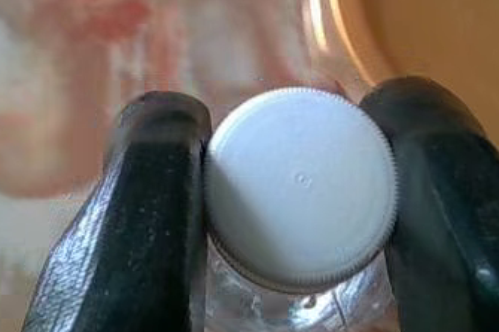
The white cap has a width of 1 inch.
